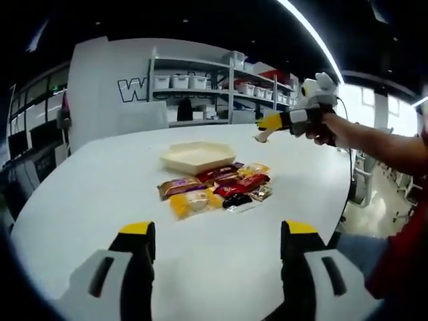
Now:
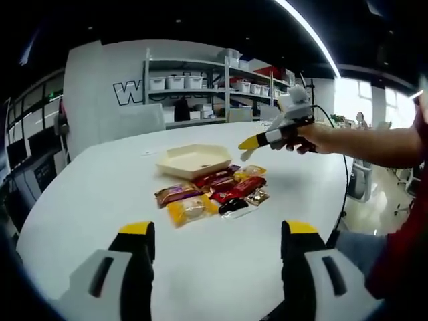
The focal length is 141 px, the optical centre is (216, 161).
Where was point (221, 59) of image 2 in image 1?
[226, 61]
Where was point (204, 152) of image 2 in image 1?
[208, 150]
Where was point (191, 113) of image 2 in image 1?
[194, 113]
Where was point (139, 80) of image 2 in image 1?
[144, 78]
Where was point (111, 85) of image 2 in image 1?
[115, 81]
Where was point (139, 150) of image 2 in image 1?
[142, 145]
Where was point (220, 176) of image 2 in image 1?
[224, 172]
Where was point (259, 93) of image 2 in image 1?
[263, 97]
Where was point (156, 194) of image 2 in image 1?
[158, 186]
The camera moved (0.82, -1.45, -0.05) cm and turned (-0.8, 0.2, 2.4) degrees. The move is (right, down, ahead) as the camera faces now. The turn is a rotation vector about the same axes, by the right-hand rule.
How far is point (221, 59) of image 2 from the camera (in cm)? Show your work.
In image 1: (226, 61)
Lens distortion: too large to triangulate
Depth: about 250.3 cm
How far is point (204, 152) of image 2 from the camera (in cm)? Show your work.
In image 1: (208, 150)
Lens distortion: small
Without the rotation = (208, 150) rotated by (0.8, -0.2, -2.4) degrees = (207, 148)
Parallax in y = 148 - 152 = -4 px, too small to triangulate
Depth: about 47.8 cm
